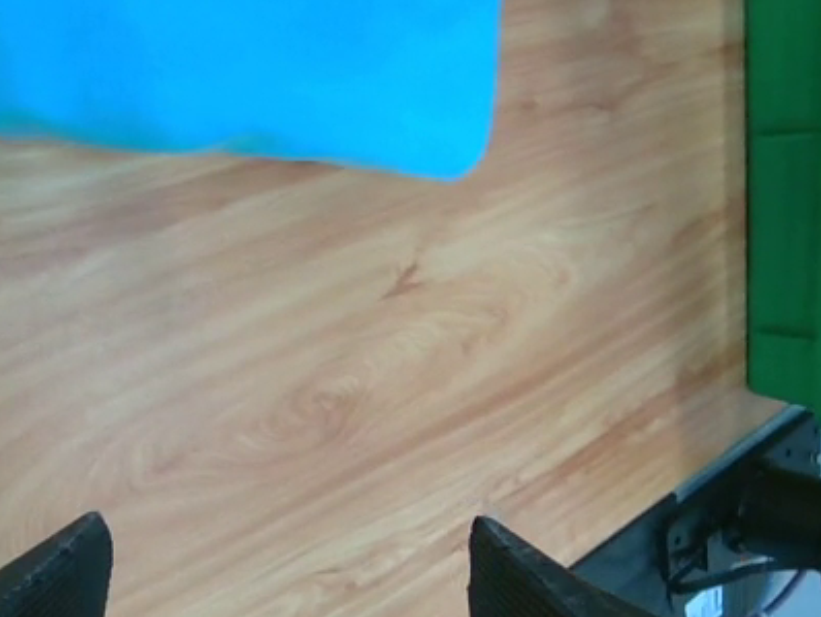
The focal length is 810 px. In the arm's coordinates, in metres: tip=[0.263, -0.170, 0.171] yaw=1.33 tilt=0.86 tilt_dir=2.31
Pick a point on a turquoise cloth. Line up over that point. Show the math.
Turquoise cloth: pixel (293, 44)
Going straight down, the gripper lands at: (39, 416)
Offset right in the image ≈ 0.081 m
Offset up in the image ≈ 0.128 m
Image right, in the arm's axes = (cos(yaw), sin(yaw)) = (cos(1.33), sin(1.33)) = (0.238, 0.971)
Image up, in the arm's axes = (-sin(yaw), cos(yaw)) = (-0.971, 0.238)
Move = offset right × image right + offset up × image up = 0.081 × (0.238, 0.971) + 0.128 × (-0.971, 0.238) = (-0.105, 0.109) m
New position = tip + move = (0.263, -0.170) + (-0.105, 0.109) = (0.158, -0.061) m
Length of the move = √((-0.105)² + 0.109²) = 0.151 m
Lined up before moving (within 0.02 m)? 0.151 ≥ 0.02, so no
